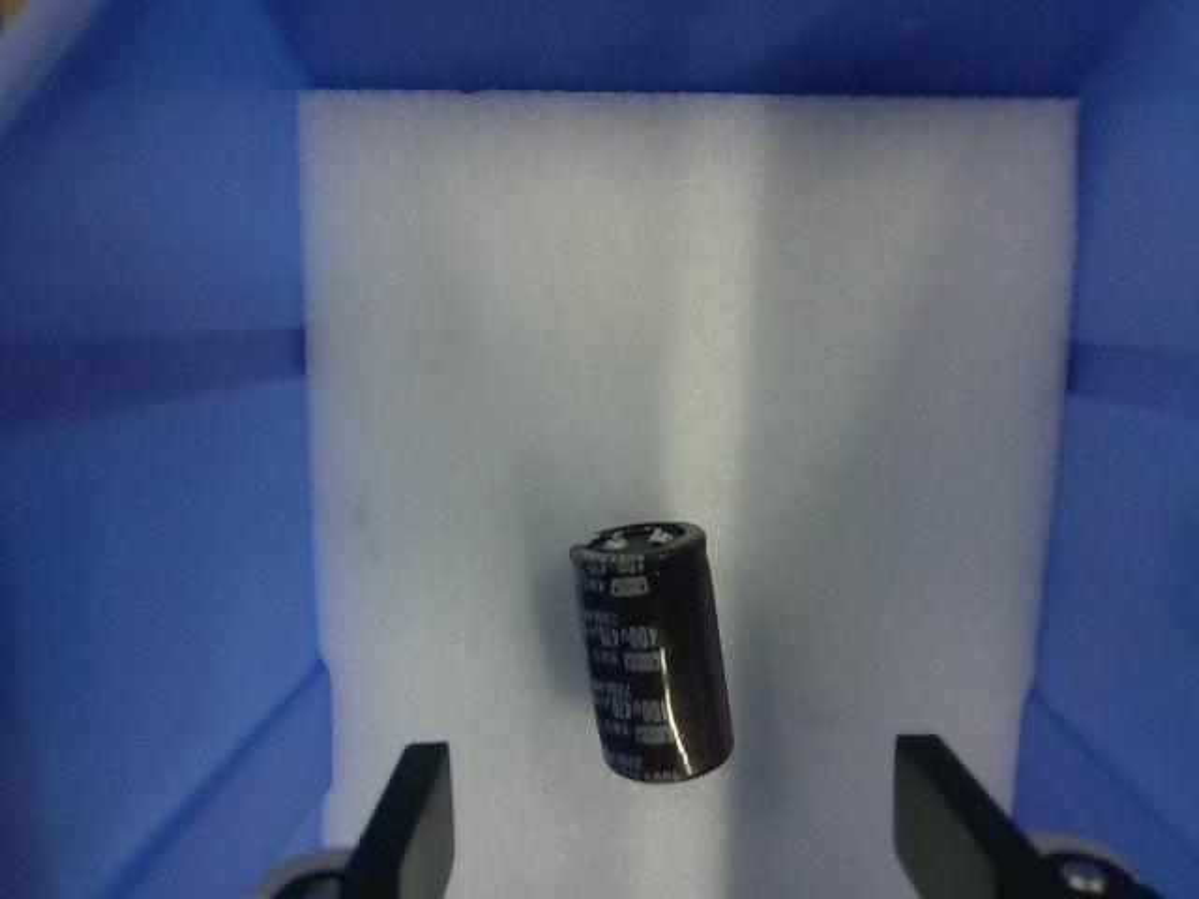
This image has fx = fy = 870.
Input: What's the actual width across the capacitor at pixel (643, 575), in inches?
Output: About 1.2 inches.
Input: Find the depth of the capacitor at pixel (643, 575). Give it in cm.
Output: It's about 18.3 centimeters away.
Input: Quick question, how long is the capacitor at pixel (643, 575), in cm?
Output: Estimated 5.8 centimeters.
